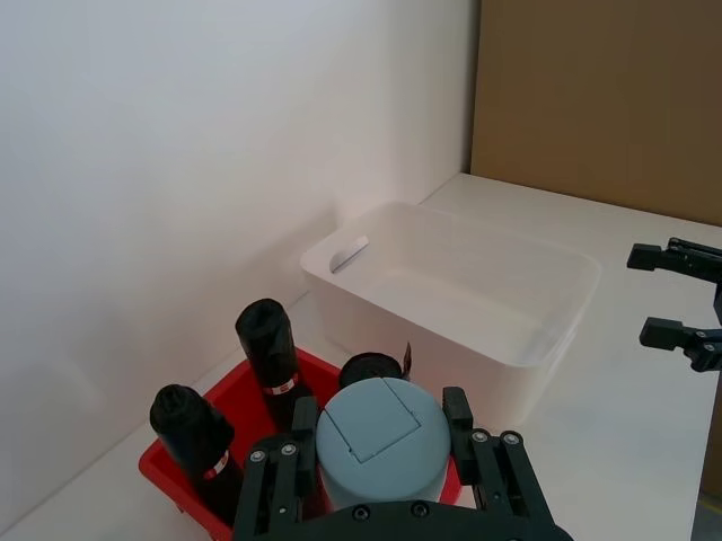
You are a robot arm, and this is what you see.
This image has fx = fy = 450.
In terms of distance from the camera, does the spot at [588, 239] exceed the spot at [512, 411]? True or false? True
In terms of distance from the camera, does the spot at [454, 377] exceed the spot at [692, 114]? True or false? False
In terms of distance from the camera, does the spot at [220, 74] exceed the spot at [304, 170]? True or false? False
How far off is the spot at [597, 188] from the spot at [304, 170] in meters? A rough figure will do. 0.55
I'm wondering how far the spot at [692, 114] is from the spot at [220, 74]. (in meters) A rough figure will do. 0.69
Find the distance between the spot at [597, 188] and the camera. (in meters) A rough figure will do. 0.81
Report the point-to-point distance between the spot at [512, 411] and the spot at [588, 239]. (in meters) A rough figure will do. 0.42
